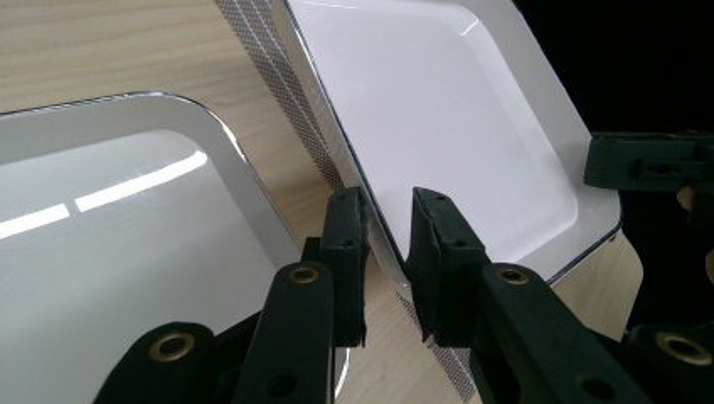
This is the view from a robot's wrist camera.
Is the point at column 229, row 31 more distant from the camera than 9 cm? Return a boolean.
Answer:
True
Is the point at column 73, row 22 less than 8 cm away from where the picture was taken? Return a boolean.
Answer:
False
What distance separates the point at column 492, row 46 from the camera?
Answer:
Roughly 21.1 cm.
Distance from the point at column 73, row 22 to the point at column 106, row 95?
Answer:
Roughly 4.5 cm.
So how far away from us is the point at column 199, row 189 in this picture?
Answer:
Roughly 17.1 cm.
